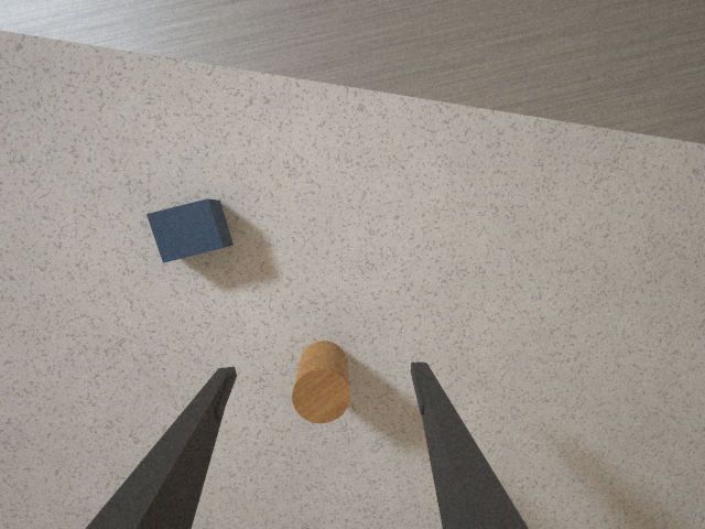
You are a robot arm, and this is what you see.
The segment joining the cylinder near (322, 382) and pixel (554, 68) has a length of 0.204 m.
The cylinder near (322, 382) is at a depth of 0.155 m.
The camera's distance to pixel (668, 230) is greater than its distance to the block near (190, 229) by 0.032 m.
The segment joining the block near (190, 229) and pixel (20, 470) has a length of 0.179 m.
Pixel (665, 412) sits 0.210 m from the camera.
